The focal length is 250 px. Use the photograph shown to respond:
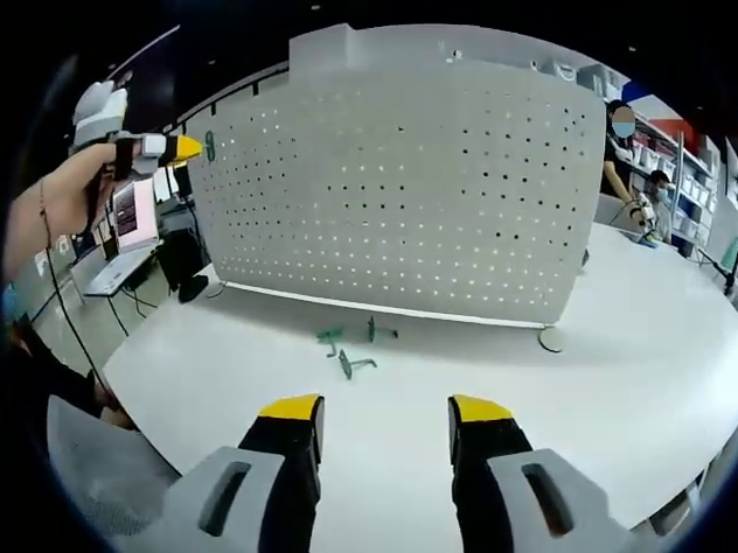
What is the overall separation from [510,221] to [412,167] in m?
0.142

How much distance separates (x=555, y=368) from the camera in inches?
10.22

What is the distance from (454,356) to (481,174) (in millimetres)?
242

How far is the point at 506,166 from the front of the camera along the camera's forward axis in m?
0.239

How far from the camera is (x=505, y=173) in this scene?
24.4 cm

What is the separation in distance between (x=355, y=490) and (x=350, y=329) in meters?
0.242

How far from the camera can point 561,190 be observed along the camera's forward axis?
225 millimetres

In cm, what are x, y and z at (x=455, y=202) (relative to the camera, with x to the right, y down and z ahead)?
(10.7, -9.3, 28.5)

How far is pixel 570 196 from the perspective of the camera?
22.3cm

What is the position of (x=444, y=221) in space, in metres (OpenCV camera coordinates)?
(0.096, -0.072, 0.302)

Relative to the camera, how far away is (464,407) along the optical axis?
0.084 m

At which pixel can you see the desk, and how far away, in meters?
(578, 405), 0.198 meters

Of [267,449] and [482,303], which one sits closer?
[267,449]

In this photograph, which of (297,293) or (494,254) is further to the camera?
(297,293)

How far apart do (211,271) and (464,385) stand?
2.216ft

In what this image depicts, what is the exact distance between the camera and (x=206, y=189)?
39.8 cm

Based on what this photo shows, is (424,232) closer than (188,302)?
Yes

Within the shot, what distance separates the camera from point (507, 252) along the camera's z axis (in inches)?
11.55
